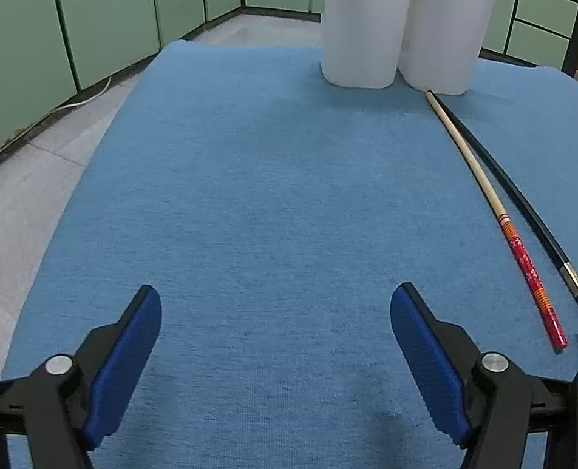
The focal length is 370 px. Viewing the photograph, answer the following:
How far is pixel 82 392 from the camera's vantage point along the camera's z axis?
0.07 metres

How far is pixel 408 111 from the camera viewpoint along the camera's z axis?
278mm

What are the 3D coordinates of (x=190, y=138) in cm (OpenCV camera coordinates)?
(-6.8, -6.7, 24.7)

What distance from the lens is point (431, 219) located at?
7.88 inches

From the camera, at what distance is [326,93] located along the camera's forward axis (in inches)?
11.55

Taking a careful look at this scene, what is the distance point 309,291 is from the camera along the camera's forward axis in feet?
0.55

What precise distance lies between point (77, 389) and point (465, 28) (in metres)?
0.33

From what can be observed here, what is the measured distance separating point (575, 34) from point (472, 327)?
2197 mm

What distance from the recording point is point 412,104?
0.29 meters

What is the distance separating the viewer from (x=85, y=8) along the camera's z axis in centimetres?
106.9

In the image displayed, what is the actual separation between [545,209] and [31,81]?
1444 millimetres

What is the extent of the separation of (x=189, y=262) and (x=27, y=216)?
979 millimetres

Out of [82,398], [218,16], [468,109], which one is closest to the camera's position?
[82,398]

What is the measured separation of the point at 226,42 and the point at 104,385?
6.396 ft

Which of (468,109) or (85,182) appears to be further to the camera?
(468,109)

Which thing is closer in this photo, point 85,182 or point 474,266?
point 474,266

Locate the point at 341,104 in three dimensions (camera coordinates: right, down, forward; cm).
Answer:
(4.3, -10.3, 28.2)

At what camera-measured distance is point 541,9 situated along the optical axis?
4.475 feet

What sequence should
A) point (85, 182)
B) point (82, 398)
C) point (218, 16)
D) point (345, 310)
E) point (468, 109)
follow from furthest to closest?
point (218, 16) → point (468, 109) → point (85, 182) → point (345, 310) → point (82, 398)

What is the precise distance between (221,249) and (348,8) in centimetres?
20.2

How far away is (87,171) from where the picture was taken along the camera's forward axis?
0.22 m

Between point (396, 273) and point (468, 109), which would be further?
point (468, 109)

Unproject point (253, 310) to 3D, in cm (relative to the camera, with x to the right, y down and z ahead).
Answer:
(-1.5, 3.4, 16.1)
